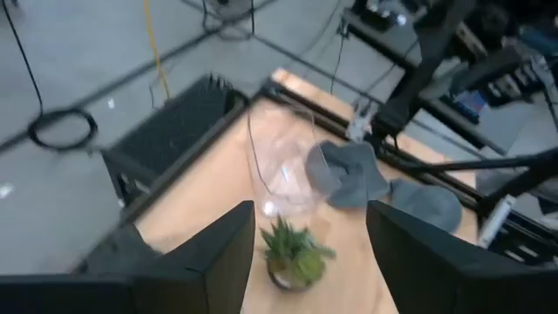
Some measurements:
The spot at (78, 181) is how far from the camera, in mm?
About 1435 millimeters.
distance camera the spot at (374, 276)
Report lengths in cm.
About 61 centimeters.
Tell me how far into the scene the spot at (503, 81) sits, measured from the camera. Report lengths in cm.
About 31 centimeters.
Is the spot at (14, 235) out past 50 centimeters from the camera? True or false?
True.
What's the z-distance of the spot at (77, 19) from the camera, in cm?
About 231 centimeters.
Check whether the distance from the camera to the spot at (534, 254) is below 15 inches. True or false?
False.
